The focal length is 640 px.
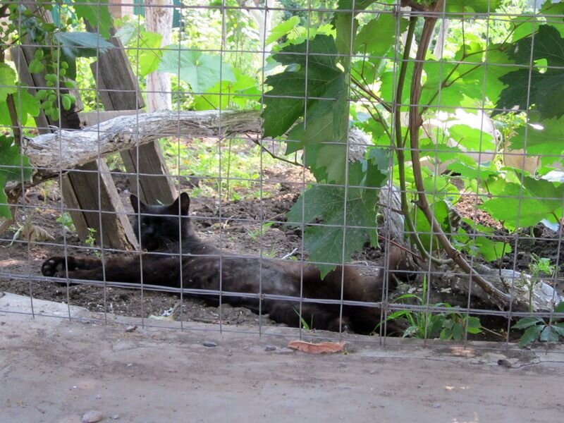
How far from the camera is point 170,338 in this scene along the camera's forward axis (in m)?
2.73

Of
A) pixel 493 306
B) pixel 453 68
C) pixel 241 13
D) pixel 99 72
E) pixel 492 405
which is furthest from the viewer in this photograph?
pixel 241 13

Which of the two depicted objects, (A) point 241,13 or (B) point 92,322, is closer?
(B) point 92,322

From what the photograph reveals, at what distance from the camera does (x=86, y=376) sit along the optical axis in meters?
2.38

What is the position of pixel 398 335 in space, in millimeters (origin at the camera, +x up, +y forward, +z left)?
(-626, 3230, -590)

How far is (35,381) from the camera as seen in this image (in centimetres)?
234

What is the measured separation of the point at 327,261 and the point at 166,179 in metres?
2.43

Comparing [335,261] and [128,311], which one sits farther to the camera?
[128,311]

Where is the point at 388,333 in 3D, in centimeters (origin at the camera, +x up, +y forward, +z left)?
(-62, 327, -55)

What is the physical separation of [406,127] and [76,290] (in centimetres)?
199

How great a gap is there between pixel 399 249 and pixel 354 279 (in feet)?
1.09

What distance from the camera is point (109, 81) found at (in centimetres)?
423

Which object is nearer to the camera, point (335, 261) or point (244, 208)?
point (335, 261)

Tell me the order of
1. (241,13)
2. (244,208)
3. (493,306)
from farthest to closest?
(241,13) > (244,208) > (493,306)

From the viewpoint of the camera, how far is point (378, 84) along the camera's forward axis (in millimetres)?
4227

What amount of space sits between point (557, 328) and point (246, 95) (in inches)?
61.1

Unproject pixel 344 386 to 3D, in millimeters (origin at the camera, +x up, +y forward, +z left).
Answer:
(-640, 2332, -228)

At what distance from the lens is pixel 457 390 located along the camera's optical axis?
2.32 meters

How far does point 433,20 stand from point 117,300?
7.03 ft

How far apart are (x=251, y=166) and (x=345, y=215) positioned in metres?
4.05

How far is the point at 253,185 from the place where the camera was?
5.89 m

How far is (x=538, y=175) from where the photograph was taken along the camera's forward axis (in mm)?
3094

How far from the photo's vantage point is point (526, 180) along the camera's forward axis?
254 cm
